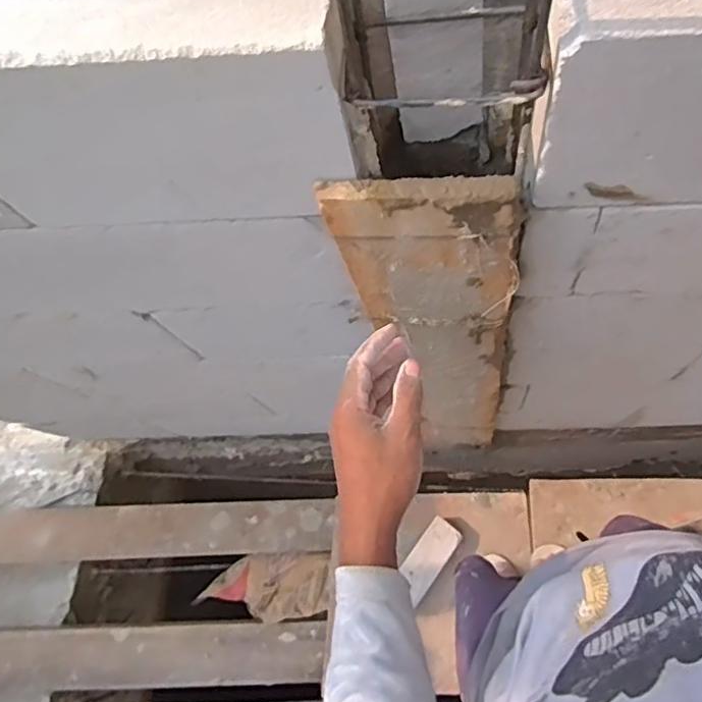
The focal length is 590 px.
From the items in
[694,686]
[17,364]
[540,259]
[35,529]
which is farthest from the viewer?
[35,529]

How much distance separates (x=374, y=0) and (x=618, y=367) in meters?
0.751

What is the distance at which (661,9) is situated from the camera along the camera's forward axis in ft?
1.081

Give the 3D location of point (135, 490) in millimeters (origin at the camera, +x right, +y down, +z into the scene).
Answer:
(-529, 342, 1661)

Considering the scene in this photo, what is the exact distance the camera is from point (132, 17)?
1.293ft

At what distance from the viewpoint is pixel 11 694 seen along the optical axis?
1.456m

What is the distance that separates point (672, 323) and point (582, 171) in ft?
1.339

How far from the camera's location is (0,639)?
1.432 m

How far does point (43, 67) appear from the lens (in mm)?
404

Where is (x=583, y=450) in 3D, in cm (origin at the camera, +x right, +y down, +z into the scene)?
(73.9, 30.7, 180.0)

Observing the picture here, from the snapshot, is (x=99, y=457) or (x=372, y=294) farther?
(x=99, y=457)

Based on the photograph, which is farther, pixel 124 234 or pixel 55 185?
pixel 124 234

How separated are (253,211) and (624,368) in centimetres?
70.5

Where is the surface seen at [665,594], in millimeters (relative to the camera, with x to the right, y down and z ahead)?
(186, 141, 336)

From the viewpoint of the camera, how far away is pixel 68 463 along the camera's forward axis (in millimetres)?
1647

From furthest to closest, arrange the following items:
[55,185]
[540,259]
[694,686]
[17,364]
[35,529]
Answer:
1. [35,529]
2. [17,364]
3. [540,259]
4. [55,185]
5. [694,686]

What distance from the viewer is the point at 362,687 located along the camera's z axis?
40.8 cm

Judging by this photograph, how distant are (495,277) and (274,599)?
1.059m

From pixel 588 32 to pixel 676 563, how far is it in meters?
0.329

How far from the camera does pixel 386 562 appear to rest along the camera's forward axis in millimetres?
452

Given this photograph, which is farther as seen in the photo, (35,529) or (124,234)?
(35,529)

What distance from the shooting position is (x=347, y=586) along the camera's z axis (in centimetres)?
43.4

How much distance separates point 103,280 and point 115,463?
1086 millimetres
